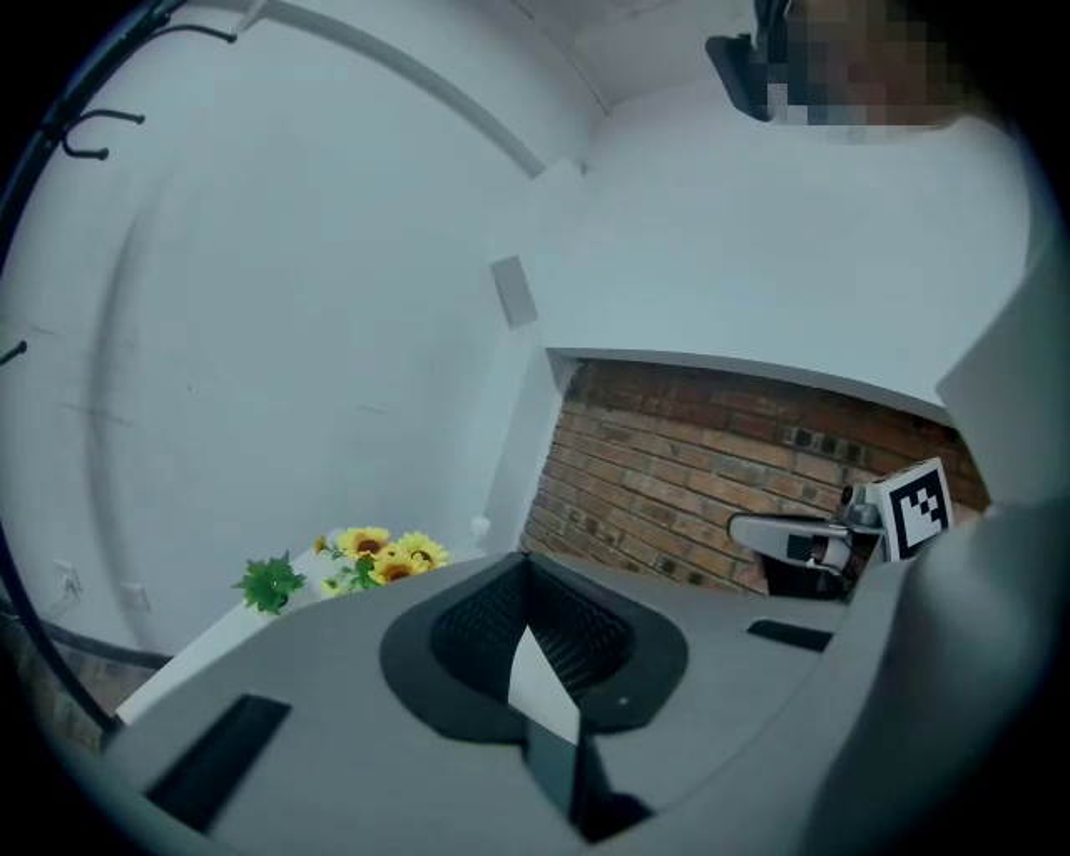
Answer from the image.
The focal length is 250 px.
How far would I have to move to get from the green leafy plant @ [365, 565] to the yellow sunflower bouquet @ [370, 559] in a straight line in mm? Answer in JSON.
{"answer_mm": 13}
